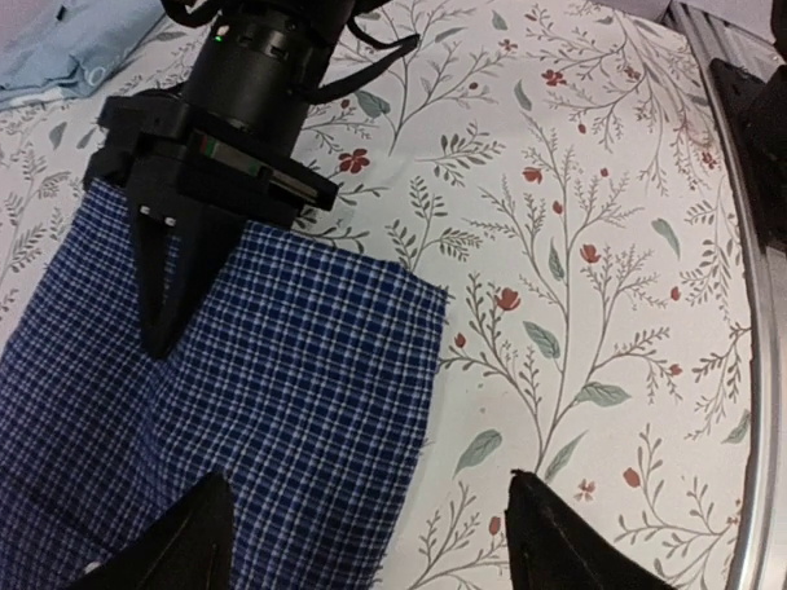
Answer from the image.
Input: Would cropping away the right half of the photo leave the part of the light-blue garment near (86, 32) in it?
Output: Yes
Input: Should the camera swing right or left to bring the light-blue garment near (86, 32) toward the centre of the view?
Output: Left
